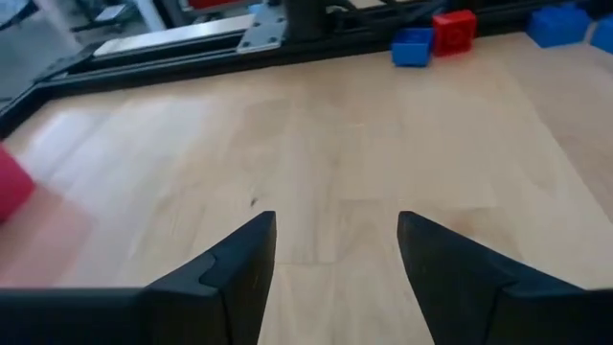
If the camera pans left, does the red cube at (456,23) leave the frame later or earlier than whatever is at the centre right now?
earlier
To guide a person at the camera from the small blue cube at (412,43) to the blue block at (558,25), do I say go left or right?
right
To check whether a tray fits between them, you run a ruler from the blue block at (558,25) toward the small blue cube at (412,43). Which way in the picture does it point, left or right?
left
